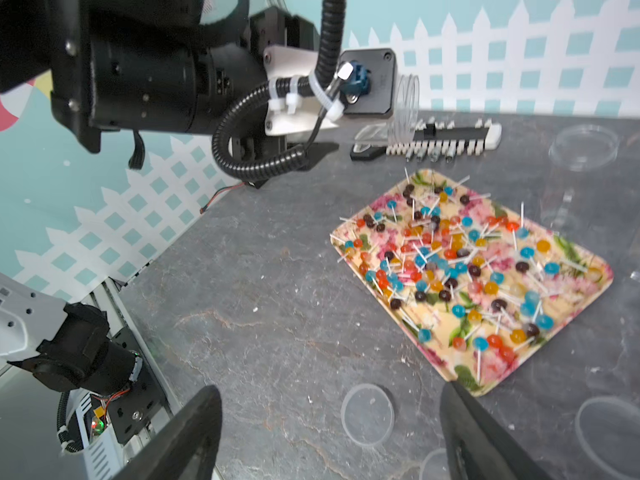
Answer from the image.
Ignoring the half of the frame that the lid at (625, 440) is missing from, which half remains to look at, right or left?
right
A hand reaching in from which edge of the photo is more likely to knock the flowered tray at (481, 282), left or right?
right
